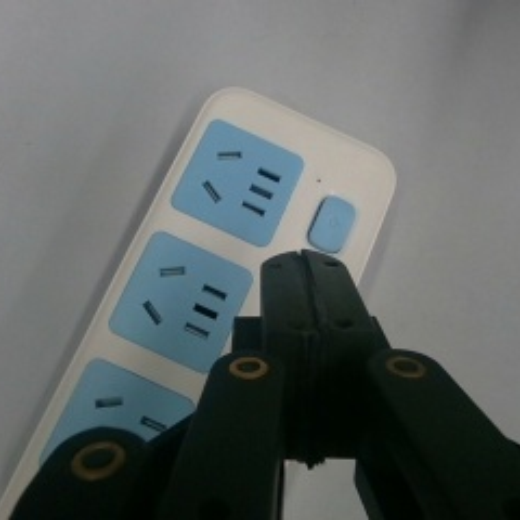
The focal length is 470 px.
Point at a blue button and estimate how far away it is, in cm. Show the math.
Pixel: (334, 222)
Opposite edges: (315, 216), (348, 233)
Span in pixels = sqrt((348 - 315)^2 + (233 - 216)^2) = 37 px
Physical span ≈ 1.2 cm
Distance from the camera = focal length * physical span / span in pixels = 470 * 1.2 / 37 = 15.2 cm
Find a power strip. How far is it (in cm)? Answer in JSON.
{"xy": [276, 189], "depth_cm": 15.3}
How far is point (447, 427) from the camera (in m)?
0.057
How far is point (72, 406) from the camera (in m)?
0.135
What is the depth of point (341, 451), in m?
0.075
